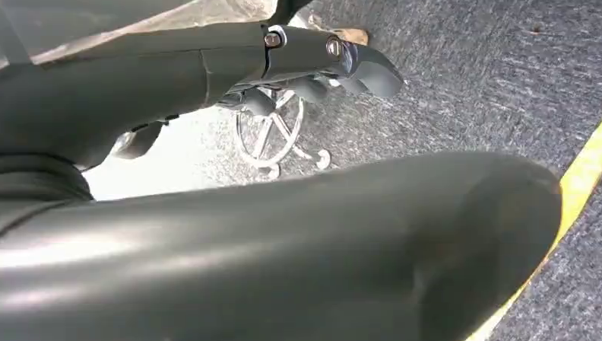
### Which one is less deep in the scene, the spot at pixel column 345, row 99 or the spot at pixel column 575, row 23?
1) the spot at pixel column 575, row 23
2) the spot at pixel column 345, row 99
1

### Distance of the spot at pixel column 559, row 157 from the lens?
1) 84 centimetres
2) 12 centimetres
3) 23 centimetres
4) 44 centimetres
4

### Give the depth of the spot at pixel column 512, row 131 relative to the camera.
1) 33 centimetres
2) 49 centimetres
2

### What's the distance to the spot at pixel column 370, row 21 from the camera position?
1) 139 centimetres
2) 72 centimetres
2

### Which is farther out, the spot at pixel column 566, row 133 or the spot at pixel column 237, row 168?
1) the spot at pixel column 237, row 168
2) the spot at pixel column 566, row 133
1

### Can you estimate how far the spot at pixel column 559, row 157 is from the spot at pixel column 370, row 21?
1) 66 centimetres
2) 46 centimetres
2

